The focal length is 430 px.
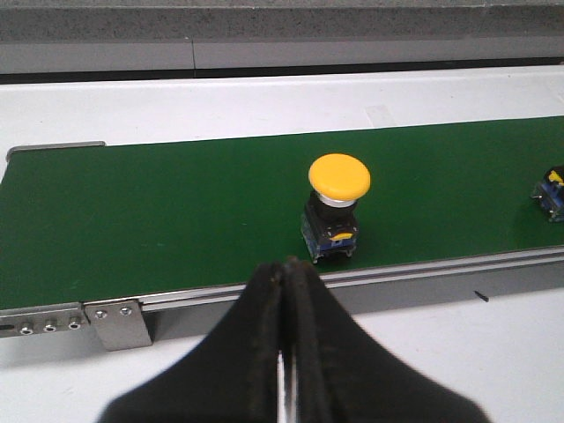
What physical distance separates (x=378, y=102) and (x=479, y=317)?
0.297m

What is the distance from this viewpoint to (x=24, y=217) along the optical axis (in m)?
0.321

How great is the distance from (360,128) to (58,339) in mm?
379

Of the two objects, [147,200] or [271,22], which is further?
[271,22]

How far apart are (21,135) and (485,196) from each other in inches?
18.55

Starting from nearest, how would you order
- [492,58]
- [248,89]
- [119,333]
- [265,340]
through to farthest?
[265,340] < [119,333] < [248,89] < [492,58]

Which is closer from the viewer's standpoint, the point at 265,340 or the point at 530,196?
the point at 265,340

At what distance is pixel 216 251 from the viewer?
31.1 cm

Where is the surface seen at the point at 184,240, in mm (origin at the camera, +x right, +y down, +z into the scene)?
(-72, 35, 316)

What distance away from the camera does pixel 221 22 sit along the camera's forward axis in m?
0.516

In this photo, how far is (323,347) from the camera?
0.245 feet

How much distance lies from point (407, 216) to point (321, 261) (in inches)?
3.35

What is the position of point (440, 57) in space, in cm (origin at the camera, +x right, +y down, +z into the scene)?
(22.4, -19.0, 61.8)

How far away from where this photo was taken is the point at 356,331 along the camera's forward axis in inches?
3.18

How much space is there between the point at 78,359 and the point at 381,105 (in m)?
0.433

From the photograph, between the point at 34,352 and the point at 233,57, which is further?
the point at 233,57

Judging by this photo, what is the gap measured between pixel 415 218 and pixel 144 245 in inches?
8.17

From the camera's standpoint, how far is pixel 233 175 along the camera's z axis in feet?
1.189

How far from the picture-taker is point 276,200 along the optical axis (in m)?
0.348

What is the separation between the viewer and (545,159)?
400mm

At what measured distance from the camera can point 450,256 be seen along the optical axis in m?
0.322

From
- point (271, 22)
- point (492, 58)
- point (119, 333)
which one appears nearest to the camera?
point (119, 333)

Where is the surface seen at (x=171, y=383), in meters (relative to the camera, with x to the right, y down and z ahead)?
(-0.016, 0.028, 0.064)
